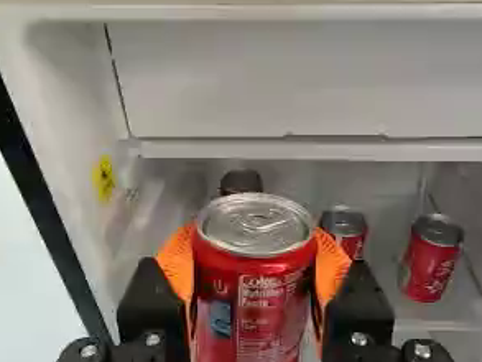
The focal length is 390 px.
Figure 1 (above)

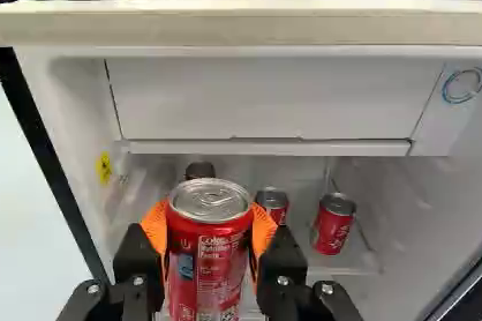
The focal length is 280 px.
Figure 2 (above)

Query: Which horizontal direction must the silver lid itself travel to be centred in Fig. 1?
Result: left
